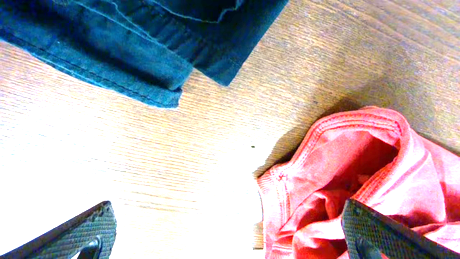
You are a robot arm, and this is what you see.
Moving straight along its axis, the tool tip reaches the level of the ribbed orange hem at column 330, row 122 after 7.6 cm.
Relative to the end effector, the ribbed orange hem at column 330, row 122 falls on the right.
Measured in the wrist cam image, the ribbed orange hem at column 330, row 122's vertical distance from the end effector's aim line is 0.6 cm up.
